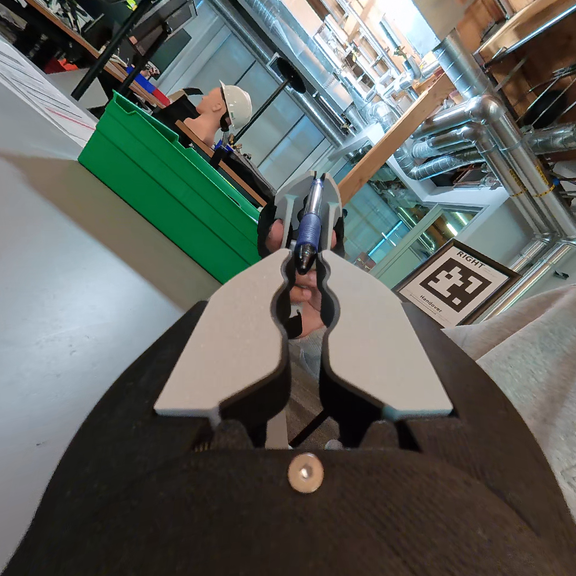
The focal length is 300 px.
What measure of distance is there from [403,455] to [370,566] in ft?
0.054

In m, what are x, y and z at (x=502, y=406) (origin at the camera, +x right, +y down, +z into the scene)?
(0.047, 0.026, 0.062)

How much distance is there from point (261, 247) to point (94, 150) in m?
0.281

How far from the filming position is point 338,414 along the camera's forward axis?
0.076m

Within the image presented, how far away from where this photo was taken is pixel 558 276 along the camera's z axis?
2568 millimetres

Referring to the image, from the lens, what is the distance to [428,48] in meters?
2.215

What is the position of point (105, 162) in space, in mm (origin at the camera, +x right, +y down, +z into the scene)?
(-234, -165, 396)

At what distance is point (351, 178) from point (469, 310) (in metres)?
2.360

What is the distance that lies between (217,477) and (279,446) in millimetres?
223

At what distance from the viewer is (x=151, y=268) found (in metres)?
0.328

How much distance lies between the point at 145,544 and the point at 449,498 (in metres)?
0.046

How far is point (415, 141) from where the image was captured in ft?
12.300

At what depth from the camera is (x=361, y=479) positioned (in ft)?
0.165

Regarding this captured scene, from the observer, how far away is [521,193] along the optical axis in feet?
8.281

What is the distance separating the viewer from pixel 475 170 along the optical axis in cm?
349.4

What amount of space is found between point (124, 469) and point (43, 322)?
0.168 meters

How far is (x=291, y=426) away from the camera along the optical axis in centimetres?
148.0

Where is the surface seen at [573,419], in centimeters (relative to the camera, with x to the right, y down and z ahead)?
(25.4, 11.5, 24.8)
